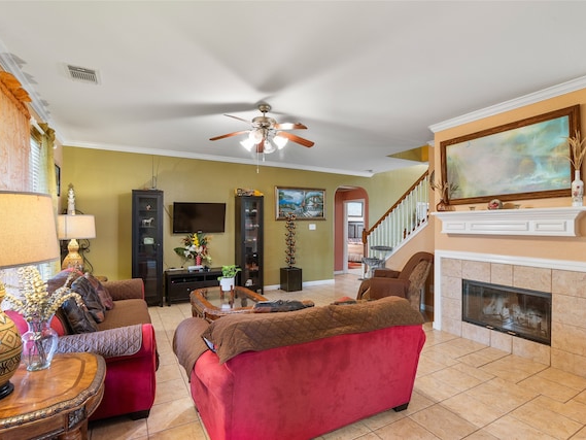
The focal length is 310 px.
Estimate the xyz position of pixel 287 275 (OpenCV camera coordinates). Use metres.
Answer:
(-0.11, 1.13, 6.25)

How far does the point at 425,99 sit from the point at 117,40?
2.83m

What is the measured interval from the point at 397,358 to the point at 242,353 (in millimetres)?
1143

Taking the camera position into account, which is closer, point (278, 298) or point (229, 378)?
point (229, 378)

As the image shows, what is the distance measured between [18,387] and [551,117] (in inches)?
176

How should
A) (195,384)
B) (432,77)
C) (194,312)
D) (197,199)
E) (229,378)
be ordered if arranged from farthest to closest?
(197,199)
(194,312)
(432,77)
(195,384)
(229,378)

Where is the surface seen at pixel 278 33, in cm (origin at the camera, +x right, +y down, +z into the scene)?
(-10, -127, 210)

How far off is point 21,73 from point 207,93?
1560 mm

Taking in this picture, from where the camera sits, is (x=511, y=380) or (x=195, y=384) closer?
(x=195, y=384)

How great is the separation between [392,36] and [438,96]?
4.22 ft

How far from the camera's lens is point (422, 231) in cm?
512

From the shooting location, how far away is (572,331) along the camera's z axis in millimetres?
2963

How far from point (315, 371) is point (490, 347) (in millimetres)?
2829

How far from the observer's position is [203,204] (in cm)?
560

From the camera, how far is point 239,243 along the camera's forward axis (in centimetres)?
589

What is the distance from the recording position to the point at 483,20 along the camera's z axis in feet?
6.55

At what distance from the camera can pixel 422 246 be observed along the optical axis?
5140 millimetres

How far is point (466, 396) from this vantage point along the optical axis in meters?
2.56

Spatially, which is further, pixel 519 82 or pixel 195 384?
pixel 519 82

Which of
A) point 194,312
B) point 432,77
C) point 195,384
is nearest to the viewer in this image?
point 195,384

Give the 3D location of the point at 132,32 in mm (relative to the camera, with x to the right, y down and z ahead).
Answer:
(-1096, -1276, 2071)

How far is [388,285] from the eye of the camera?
4.28 meters

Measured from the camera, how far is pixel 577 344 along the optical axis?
2932 mm
